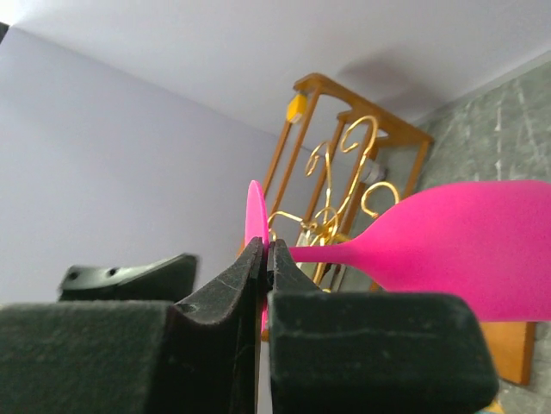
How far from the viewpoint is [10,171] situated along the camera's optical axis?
2.321 feet

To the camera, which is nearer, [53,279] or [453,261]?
[453,261]

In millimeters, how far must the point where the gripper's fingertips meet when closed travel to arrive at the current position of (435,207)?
85

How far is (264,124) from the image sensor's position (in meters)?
0.963

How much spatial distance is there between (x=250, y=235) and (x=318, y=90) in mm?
483

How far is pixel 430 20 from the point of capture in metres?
0.560

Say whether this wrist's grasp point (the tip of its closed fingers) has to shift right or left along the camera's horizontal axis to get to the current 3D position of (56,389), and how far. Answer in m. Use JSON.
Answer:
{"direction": "left", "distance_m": 0.016}

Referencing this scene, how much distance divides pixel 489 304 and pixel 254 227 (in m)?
0.119

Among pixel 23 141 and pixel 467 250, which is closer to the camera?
pixel 467 250

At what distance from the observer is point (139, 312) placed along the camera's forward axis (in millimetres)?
33

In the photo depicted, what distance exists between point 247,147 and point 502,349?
73.5 centimetres

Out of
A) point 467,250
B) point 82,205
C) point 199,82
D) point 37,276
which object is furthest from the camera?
point 199,82

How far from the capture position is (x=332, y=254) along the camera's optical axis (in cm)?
17.2

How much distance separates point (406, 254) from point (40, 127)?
85.5 centimetres

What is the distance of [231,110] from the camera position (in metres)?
0.923

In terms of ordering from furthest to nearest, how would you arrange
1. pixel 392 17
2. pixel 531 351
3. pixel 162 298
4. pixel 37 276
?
1. pixel 37 276
2. pixel 392 17
3. pixel 531 351
4. pixel 162 298

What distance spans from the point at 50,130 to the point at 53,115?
38 mm

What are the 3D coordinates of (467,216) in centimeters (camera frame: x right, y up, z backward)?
(9.0, -0.6, -16.2)

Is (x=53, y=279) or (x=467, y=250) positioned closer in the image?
(x=467, y=250)

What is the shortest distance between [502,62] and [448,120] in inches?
5.35

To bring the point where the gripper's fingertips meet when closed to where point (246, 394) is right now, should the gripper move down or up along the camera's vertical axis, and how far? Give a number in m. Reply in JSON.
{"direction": "down", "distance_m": 0.025}

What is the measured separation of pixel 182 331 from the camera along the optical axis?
3.4cm

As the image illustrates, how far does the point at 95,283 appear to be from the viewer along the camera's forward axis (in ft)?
0.779

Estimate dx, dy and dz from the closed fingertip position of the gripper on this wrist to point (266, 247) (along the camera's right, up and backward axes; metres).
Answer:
(-0.003, 0.000, 0.017)

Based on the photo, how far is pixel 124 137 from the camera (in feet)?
2.686

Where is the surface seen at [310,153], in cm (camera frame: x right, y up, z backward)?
(8.8, 15.7, -105.0)

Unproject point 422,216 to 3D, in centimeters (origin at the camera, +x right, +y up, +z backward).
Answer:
(7.1, -0.6, -17.0)
